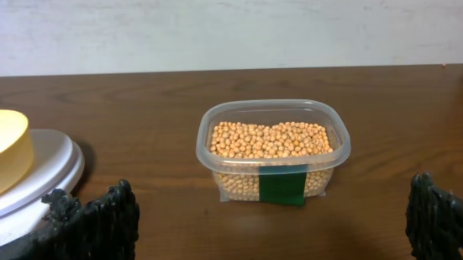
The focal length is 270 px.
Query: If the image were rotated by 180 degrees, would the green label at (281, 184) lie to the right or left of the yellow scoop at (15, 139)?
Result: left
Query: Which is horizontally closer to the image's left edge, the yellow scoop at (15, 139) or the green label at (281, 184)?
Result: the yellow scoop
